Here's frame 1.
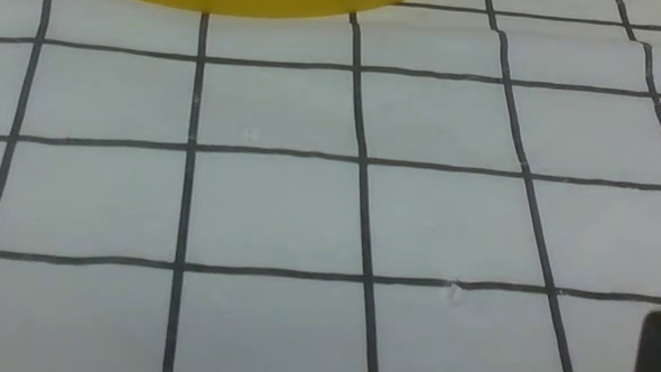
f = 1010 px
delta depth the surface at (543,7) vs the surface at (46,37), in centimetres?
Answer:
4.8 centimeters
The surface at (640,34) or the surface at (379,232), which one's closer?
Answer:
The surface at (379,232)
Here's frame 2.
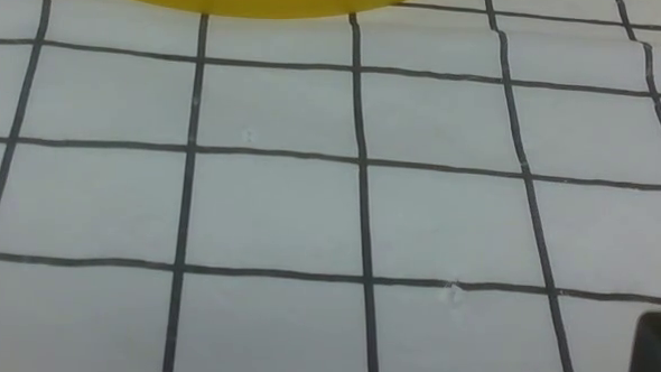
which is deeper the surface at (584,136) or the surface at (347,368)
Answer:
The surface at (584,136)
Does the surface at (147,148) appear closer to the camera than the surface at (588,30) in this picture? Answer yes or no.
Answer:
Yes
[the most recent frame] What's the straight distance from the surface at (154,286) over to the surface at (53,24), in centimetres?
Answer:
10.5 centimeters
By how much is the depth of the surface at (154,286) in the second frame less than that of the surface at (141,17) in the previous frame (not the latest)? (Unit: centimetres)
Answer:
6.9 centimeters
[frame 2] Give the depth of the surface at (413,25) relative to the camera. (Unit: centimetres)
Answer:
33.6 centimeters
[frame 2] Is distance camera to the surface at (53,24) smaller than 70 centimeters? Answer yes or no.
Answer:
Yes
